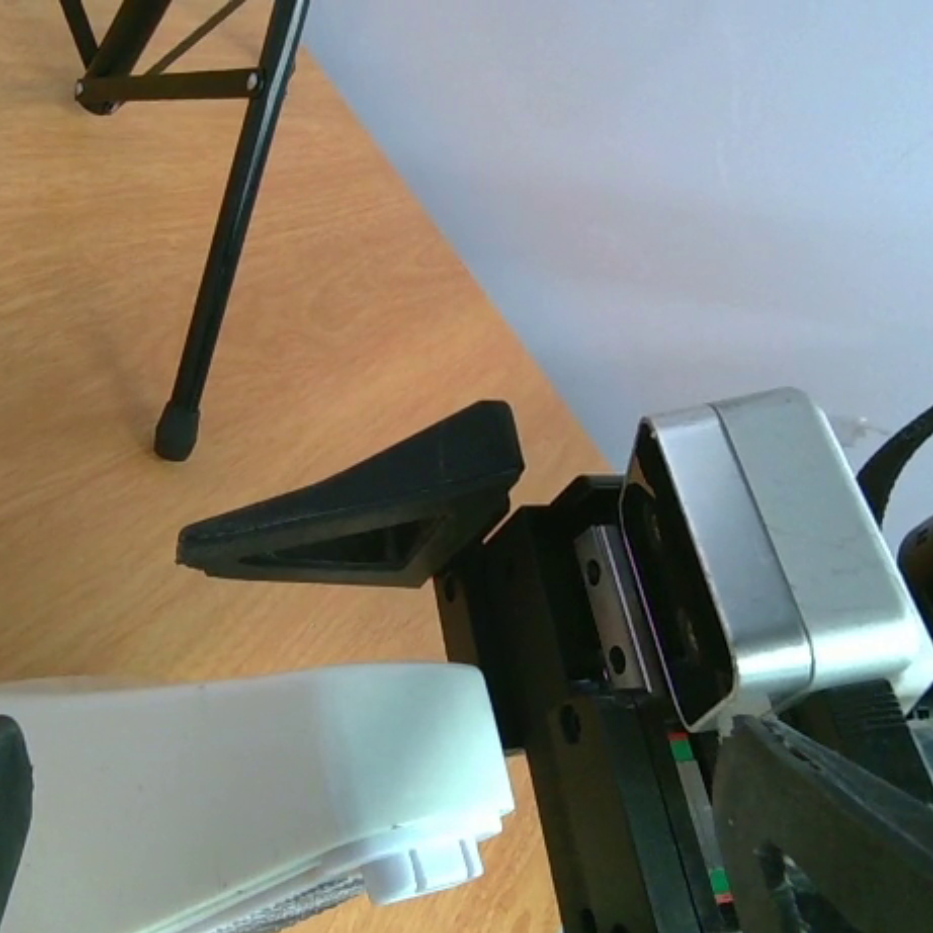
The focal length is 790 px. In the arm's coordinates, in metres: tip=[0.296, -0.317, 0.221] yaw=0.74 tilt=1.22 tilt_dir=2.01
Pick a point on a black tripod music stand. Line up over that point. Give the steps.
Black tripod music stand: at (110, 86)
Where the gripper would land: (215, 821)
Error right in the image ≈ -0.045 m
Error up in the image ≈ 0.362 m
Image right, in the arm's axes = (cos(yaw), sin(yaw)) = (cos(0.74), sin(0.74)) = (0.738, 0.674)
Image up, in the arm's axes = (-sin(yaw), cos(yaw)) = (-0.674, 0.738)
Move = error right × image right + error up × image up = -0.045 × (0.738, 0.674) + 0.362 × (-0.674, 0.738) = (-0.277, 0.237) m
New position = tip + move = (0.296, -0.317) + (-0.277, 0.237) = (0.019, -0.080) m
Length of the move = √((-0.277)² + 0.237²) = 0.365 m
Already lined up (within 0.02 m)? 0.365 ≥ 0.02, so no
